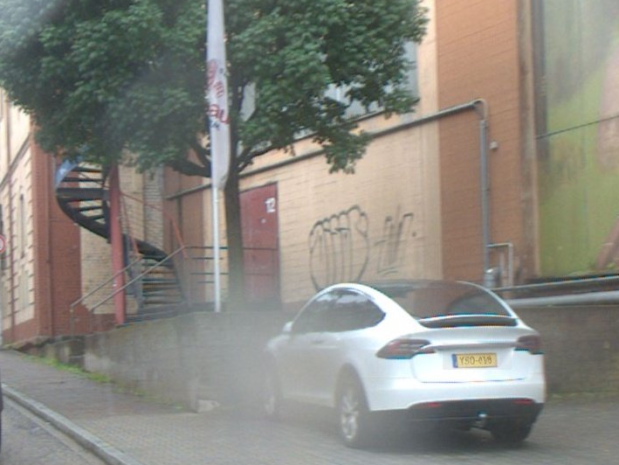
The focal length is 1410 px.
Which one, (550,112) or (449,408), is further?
(550,112)

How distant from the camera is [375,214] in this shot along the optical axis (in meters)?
28.0

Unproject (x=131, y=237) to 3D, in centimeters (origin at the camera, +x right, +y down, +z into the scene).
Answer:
(-466, 12, 3677)

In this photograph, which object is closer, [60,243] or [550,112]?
[550,112]

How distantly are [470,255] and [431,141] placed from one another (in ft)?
7.79

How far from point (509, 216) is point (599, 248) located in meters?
1.99

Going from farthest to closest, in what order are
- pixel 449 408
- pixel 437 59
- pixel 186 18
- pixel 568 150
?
pixel 437 59 > pixel 568 150 > pixel 186 18 > pixel 449 408

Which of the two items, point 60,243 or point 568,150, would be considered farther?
point 60,243

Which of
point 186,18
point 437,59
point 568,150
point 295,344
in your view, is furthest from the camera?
point 437,59

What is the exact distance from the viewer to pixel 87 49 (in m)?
20.1

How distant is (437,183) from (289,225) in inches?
224

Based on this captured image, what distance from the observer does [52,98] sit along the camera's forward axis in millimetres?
21222

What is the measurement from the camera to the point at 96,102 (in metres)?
20.5

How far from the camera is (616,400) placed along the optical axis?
20598mm

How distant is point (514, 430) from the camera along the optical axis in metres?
14.2

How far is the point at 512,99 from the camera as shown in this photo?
24.2m

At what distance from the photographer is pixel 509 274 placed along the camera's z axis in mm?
24217

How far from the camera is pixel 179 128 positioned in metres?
20.8

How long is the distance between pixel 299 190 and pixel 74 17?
10904 millimetres

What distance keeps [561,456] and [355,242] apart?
14247 millimetres

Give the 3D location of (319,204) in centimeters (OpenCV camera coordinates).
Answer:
(20, -56, 2996)

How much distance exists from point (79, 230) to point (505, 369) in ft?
77.3

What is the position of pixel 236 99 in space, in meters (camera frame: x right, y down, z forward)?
(-1.20, -2.06, 23.13)
